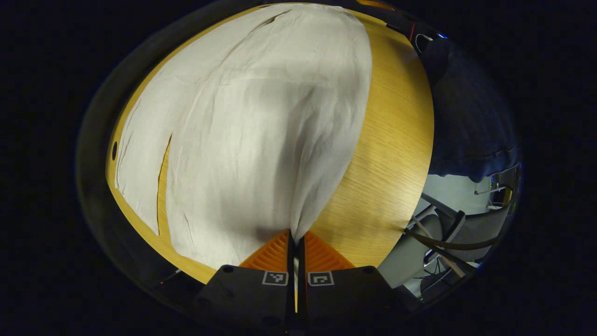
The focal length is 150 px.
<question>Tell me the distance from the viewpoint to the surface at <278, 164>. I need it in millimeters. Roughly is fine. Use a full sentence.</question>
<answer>The depth of the surface at <278, 164> is 147 mm.</answer>
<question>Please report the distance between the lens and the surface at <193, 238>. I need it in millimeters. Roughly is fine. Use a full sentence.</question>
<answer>The range from the camera to the surface at <193, 238> is 160 mm.</answer>
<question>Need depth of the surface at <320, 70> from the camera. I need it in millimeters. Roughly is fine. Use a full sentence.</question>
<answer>The surface at <320, 70> appears at a camera distance of 137 mm.</answer>
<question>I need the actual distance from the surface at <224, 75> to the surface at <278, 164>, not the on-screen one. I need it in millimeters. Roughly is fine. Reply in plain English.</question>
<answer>Straight-line distance, the surface at <224, 75> to the surface at <278, 164>: 160 mm.</answer>
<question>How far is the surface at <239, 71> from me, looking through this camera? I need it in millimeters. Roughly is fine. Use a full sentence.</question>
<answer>The z-distance from the camera to the surface at <239, 71> is 143 mm.</answer>
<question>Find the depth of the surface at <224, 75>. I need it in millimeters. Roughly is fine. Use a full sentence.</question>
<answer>The camera is separated from the surface at <224, 75> by 145 mm.</answer>
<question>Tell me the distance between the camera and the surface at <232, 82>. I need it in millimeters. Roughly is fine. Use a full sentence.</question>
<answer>In camera coordinates, the surface at <232, 82> has a depth of 145 mm.</answer>
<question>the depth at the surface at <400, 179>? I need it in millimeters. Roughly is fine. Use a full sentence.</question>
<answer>Seen from the camera, the surface at <400, 179> lies at a depth of 148 mm.</answer>
